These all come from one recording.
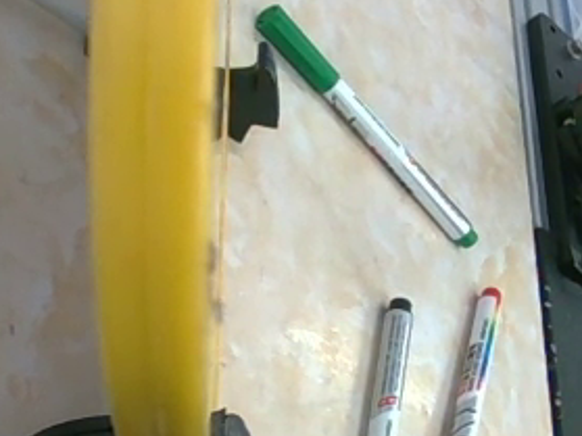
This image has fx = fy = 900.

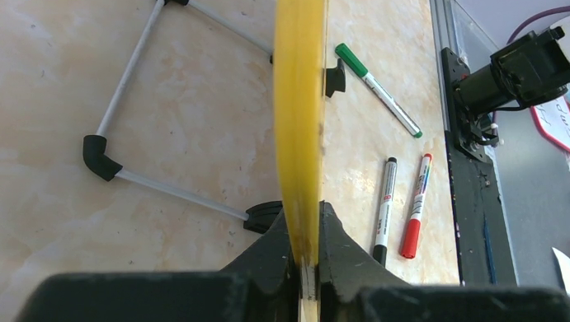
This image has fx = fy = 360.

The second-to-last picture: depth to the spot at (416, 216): 414 millimetres
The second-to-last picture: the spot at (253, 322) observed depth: 307 millimetres
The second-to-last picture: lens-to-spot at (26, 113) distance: 271 millimetres
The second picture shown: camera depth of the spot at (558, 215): 611 millimetres
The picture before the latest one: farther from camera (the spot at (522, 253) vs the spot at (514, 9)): The spot at (514, 9)
